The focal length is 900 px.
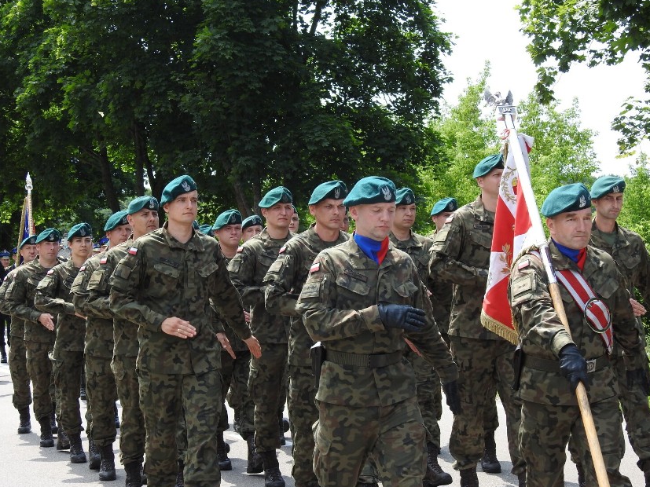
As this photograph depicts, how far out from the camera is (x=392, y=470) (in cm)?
510

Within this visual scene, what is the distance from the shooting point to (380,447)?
526 cm

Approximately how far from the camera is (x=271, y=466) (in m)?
8.13

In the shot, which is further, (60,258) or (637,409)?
(60,258)

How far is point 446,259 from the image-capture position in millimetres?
7379

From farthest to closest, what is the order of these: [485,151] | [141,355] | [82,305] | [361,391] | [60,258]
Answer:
[485,151] → [60,258] → [82,305] → [141,355] → [361,391]

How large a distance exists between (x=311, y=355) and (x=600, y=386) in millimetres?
1731

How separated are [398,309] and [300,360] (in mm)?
2411

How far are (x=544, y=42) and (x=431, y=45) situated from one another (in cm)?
879

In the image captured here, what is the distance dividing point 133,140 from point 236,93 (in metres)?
6.36

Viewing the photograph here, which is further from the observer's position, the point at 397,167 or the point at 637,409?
the point at 397,167

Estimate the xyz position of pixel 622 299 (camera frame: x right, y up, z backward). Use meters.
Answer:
(1.84, -0.35, -5.57)

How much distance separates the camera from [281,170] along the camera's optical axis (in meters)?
23.3

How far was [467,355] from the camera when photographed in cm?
733

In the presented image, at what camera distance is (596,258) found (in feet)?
18.2

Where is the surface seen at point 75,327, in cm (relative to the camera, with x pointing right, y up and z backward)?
(-277, -94, -997)

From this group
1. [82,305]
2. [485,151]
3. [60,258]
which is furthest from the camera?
[485,151]

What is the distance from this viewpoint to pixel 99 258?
928 centimetres

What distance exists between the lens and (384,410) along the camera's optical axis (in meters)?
5.25

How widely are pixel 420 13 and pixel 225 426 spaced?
65.8ft

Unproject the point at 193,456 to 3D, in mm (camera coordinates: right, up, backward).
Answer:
(-928, -1509, -6352)

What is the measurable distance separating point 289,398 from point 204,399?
0.87 meters
